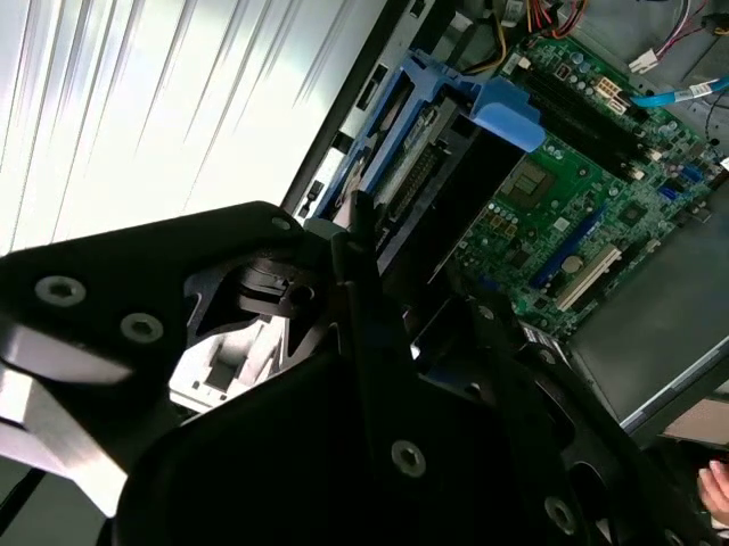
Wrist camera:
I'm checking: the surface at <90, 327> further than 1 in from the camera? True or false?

True

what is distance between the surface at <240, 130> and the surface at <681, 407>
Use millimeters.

468

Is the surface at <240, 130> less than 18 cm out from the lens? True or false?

False

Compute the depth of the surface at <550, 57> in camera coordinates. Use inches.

14.9

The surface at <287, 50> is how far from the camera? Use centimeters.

40.3

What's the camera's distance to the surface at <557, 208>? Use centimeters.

44.3

